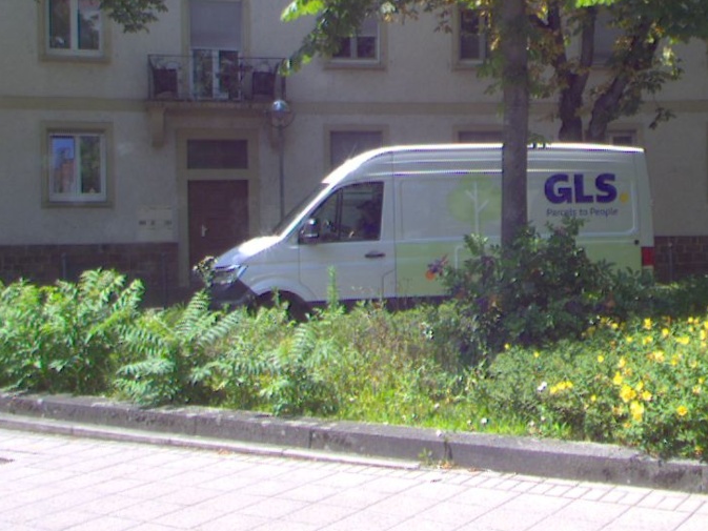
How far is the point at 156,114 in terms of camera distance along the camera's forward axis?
22522 millimetres

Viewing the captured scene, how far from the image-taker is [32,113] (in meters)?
22.6

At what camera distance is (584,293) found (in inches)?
311

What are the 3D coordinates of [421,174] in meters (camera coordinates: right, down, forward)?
(0.86, -1.11, 12.95)

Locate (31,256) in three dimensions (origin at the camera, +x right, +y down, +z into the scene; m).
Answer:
(-6.88, -0.21, 22.67)

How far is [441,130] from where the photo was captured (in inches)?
946

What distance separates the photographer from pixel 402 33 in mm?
23943

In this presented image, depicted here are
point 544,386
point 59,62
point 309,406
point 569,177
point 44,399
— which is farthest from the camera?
point 59,62

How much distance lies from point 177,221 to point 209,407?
1613 cm

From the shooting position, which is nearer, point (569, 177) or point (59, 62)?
point (569, 177)

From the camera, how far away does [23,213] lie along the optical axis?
2265cm

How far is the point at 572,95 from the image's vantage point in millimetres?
20551

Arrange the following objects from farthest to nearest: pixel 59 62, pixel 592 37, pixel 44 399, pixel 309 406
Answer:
pixel 59 62, pixel 592 37, pixel 44 399, pixel 309 406

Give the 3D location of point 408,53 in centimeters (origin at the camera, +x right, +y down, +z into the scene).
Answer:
(131, -477, 2395)

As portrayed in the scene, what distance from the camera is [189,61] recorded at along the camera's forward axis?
23.4m

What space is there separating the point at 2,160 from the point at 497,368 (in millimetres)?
18113

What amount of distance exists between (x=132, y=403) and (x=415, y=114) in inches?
673

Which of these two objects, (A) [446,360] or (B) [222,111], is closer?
(A) [446,360]

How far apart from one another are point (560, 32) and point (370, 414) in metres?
15.2

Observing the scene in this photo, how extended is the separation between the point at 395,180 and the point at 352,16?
3.88 metres

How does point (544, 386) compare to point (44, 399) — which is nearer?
point (544, 386)

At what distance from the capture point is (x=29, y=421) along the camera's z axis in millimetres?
8086

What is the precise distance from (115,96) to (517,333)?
56.8ft
